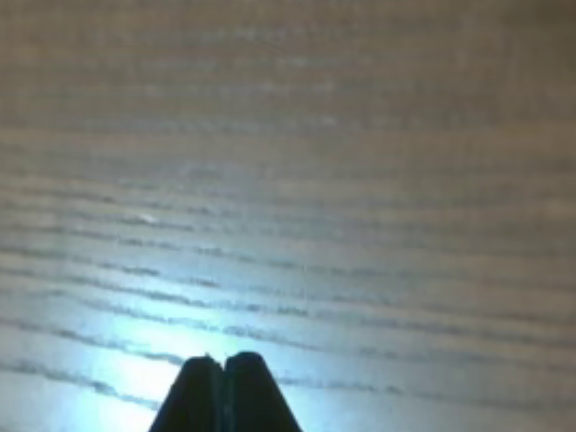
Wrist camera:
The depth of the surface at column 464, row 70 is 0.163 metres.
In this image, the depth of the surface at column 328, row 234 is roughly 0.179 metres.
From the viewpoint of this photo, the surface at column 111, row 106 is 0.184 metres away.
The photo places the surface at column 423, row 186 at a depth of 0.171 metres.
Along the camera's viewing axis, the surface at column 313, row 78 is 0.171 metres out.
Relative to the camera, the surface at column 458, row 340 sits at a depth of 0.179 metres.
